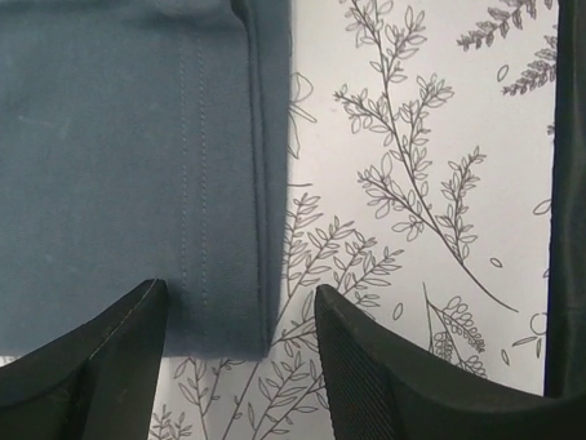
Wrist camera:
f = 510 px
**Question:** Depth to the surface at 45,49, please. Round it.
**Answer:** 15 centimeters

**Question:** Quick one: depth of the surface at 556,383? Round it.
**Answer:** 17 centimeters

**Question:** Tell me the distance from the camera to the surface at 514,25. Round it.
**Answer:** 16 centimeters

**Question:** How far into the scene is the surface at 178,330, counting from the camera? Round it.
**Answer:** 16 centimeters

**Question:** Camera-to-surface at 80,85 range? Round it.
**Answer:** 16 centimeters

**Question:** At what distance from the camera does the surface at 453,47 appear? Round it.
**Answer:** 16 centimeters

